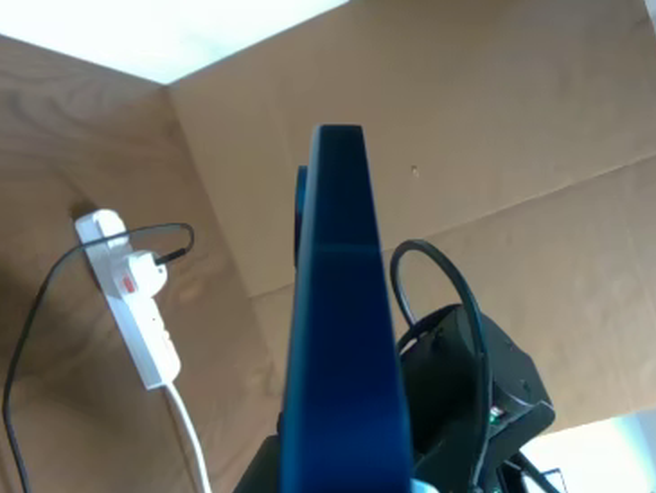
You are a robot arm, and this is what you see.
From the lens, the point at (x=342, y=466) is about 6.0 cm away.
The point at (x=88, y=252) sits 63.0 cm from the camera.
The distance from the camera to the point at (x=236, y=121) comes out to 102.4 cm.
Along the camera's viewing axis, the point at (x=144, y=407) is 63.6 cm out.
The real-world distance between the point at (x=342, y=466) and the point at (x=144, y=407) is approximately 63.0 cm.
